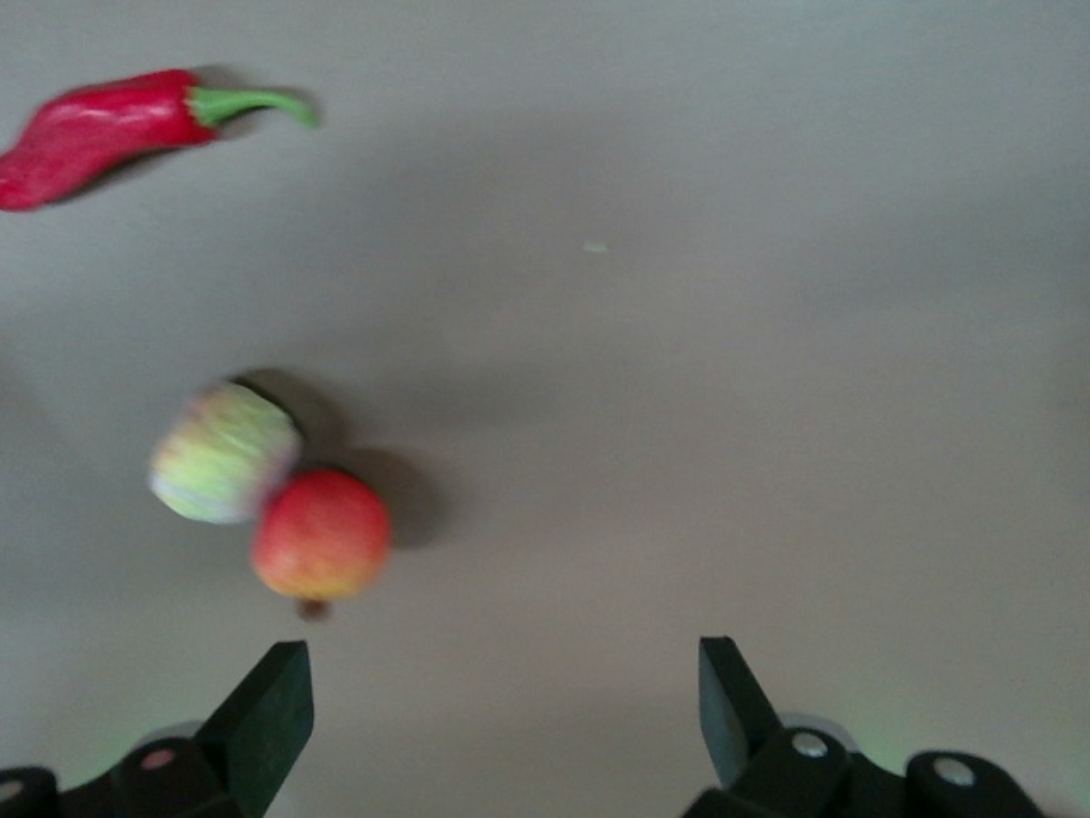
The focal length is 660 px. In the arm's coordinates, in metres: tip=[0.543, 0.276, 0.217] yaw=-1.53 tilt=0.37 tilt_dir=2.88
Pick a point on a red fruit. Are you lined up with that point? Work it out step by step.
Red fruit: at (319, 553)
Going straight down, the gripper lands at: (570, 339)
Gap right in the picture ~ -0.132 m
Gap up in the picture ~ -0.104 m
Picture right, in the arm's axes = (cos(yaw), sin(yaw)) = (cos(-1.53), sin(-1.53)) = (0.041, -0.999)
Picture up, in the arm's axes = (-sin(yaw), cos(yaw)) = (0.999, 0.041)
Move = gap right * picture right + gap up * picture up = -0.132 * (0.041, -0.999) + (-0.104) * (0.999, 0.041) = (-0.109, 0.128) m
New position = tip + move = (0.543, 0.276) + (-0.109, 0.128) = (0.434, 0.404) m
Distance to move = sqrt((-0.109)**2 + 0.128**2) = 0.168 m
Lined up (within 0.02 m)? 0.168 >= 0.02, so no
